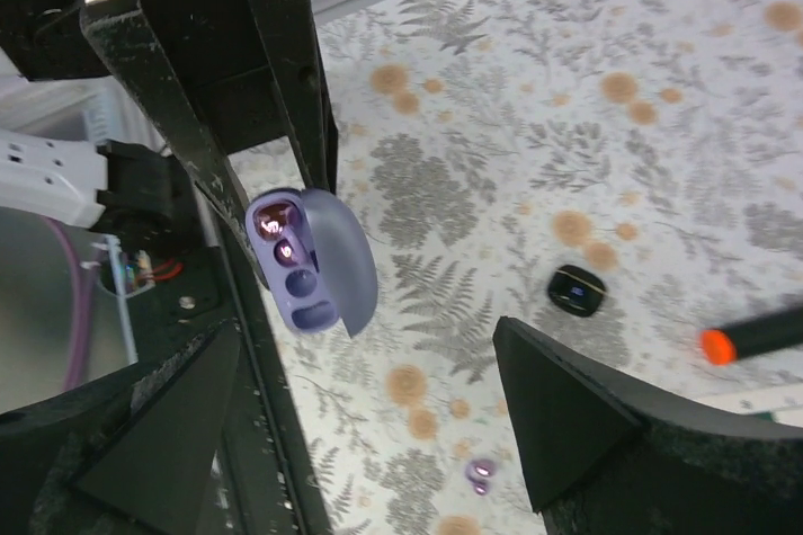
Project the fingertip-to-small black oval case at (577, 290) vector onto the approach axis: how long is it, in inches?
8.1
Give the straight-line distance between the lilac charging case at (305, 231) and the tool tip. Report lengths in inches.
2.3
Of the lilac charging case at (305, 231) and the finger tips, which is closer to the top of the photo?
the lilac charging case at (305, 231)
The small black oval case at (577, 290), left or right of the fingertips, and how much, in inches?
right by 8.0
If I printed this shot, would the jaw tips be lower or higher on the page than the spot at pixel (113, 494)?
higher
